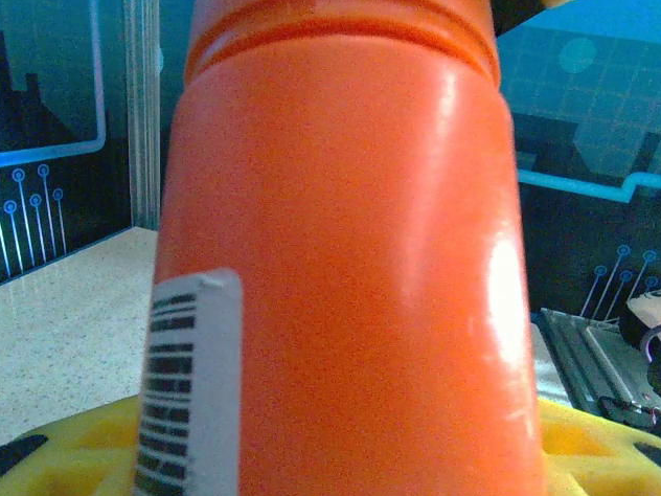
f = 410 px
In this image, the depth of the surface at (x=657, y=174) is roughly 23 inches.
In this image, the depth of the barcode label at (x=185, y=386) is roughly 2 inches.
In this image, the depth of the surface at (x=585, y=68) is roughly 22 inches.
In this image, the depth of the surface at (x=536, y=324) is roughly 25 inches.
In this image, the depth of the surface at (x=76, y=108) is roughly 23 inches.
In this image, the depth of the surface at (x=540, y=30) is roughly 21 inches.
